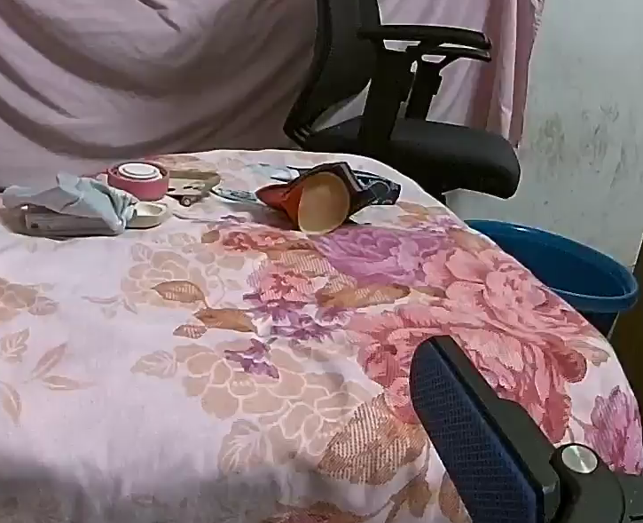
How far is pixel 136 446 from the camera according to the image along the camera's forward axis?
0.737 ft

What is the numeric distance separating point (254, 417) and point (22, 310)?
0.144 metres

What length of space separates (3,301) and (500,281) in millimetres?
347

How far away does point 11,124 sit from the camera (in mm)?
1128

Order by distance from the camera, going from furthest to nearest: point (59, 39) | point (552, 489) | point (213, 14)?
point (213, 14), point (59, 39), point (552, 489)

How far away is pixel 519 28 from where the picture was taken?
1.407m

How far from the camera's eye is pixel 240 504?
0.764ft

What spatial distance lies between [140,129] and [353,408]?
1166mm

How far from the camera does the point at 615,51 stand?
5.604 feet

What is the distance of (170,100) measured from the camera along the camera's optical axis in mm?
1262

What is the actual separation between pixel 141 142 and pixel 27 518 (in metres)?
1.174

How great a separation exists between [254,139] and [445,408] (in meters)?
1.317

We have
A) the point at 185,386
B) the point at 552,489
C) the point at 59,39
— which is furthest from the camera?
the point at 59,39

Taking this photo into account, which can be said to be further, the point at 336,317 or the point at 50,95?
the point at 50,95

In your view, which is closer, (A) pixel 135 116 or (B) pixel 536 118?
(A) pixel 135 116

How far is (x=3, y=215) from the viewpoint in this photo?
1.261 ft

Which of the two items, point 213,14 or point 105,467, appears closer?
point 105,467

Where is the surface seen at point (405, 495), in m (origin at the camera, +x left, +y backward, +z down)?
(-0.046, -0.246, 0.112)

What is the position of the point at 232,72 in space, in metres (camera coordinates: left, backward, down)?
(0.210, -1.281, -0.466)

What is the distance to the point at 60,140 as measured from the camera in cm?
118.5

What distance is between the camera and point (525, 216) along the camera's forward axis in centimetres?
182.2

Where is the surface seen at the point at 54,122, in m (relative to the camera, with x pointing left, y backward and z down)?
(0.633, -1.162, -0.330)

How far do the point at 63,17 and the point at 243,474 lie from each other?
1.217 m
